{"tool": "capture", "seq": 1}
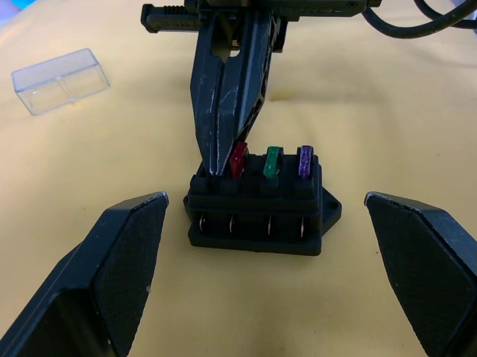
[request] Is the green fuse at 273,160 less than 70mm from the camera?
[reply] No.
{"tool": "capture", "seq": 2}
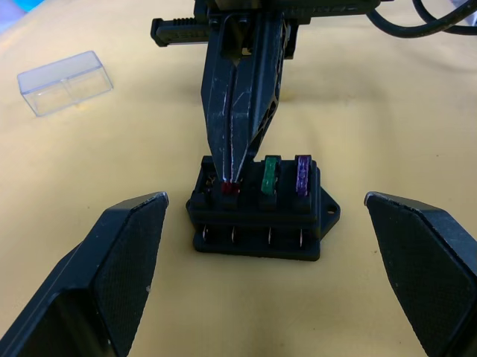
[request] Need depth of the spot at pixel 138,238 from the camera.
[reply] 77mm.
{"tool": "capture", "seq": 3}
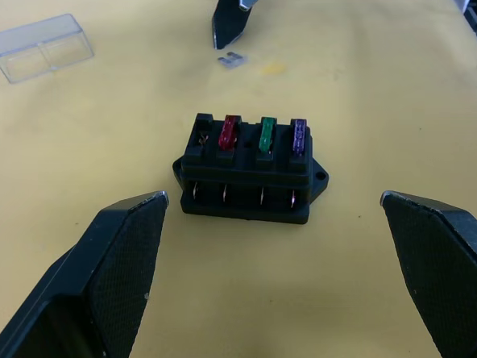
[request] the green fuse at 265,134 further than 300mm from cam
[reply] No.
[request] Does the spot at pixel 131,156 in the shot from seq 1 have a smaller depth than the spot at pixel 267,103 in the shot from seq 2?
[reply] No.
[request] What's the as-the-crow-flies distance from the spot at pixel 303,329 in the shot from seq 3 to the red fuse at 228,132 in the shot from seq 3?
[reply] 88mm.
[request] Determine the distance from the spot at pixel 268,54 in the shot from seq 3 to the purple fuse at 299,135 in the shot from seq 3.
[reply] 121mm.
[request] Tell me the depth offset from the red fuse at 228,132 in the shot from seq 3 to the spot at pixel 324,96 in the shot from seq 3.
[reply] 61mm.
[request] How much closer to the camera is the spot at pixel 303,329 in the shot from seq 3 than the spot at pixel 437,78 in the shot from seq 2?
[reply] 99mm.
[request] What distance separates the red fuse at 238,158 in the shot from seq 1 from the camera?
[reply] 129mm.
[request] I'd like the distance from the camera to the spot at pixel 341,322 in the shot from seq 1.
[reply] 116mm.
